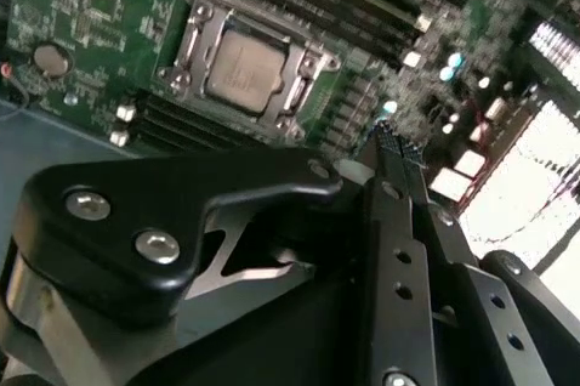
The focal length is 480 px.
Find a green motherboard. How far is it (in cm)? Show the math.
Location: (163, 17)
Endpoints: (10, 28), (513, 28)
Span in pixels = 513 − 10 = 503 px
Actual span ≈ 31.1 cm
Distance = focal length × actual span ÷ span in pixels = 480 × 31.1 ÷ 503 = 29.7 cm
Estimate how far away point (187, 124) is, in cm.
32.5
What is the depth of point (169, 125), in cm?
32.6
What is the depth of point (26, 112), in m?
0.32
